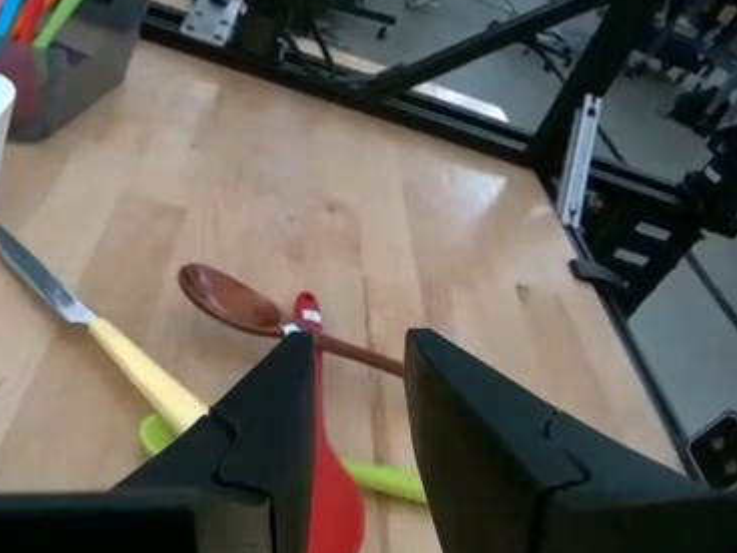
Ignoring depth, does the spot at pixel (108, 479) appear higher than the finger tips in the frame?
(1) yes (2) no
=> (2) no
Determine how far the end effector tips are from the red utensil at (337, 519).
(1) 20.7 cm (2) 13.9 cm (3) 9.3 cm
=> (1) 20.7 cm
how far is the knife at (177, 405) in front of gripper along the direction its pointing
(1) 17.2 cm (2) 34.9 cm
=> (1) 17.2 cm
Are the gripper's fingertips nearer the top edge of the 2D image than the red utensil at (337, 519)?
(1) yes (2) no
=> (1) yes
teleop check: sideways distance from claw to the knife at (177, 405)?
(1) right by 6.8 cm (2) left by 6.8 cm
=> (2) left by 6.8 cm
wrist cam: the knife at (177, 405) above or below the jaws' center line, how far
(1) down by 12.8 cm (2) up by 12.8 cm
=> (1) down by 12.8 cm
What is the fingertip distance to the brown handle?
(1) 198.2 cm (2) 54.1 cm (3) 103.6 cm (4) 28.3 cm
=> (4) 28.3 cm
